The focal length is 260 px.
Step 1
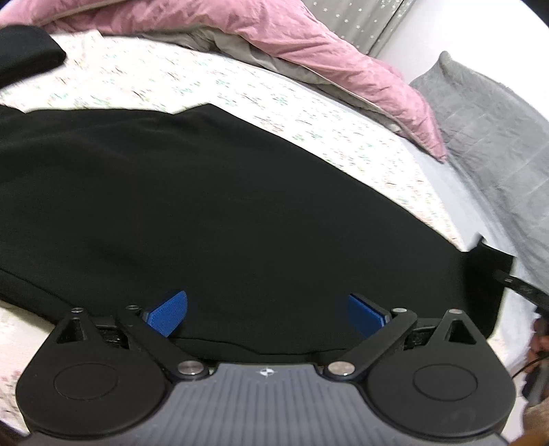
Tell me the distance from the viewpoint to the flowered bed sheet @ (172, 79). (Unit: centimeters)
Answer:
35.4 centimeters
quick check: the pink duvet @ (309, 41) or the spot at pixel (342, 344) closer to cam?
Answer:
the spot at pixel (342, 344)
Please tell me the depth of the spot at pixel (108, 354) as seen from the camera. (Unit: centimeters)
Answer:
5.5 centimeters
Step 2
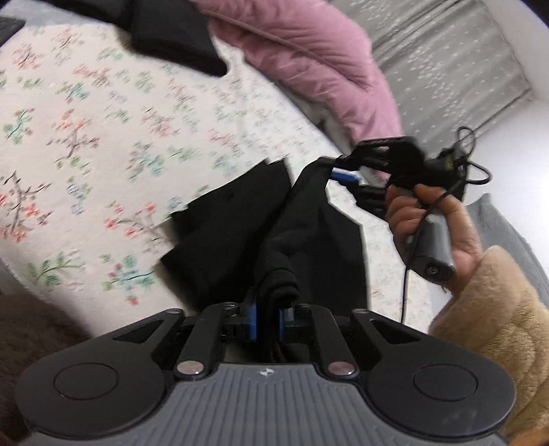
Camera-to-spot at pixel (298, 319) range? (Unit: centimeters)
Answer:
10.1 centimeters
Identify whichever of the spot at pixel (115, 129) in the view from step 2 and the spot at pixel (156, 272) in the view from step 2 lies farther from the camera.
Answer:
the spot at pixel (115, 129) in the view from step 2
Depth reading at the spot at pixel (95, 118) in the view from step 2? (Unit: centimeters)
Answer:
21.1 centimeters
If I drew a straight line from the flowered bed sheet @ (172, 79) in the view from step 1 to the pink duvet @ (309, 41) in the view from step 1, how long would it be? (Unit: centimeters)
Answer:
43.2 centimeters
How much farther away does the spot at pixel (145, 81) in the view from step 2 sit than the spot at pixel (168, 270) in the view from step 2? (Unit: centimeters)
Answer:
10.0 centimeters
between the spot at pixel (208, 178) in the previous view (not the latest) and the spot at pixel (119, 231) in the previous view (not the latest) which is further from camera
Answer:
the spot at pixel (208, 178) in the previous view (not the latest)
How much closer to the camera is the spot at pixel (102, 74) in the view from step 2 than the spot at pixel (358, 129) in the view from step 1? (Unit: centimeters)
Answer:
31.0 centimeters
